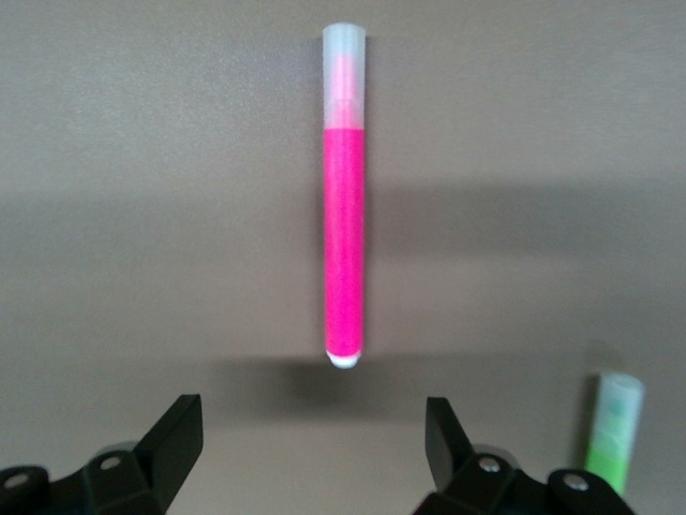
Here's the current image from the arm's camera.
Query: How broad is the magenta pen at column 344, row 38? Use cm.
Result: roughly 1.5cm
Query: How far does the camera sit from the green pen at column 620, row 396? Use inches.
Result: roughly 7.1in
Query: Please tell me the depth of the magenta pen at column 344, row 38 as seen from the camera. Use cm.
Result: roughly 14.8cm
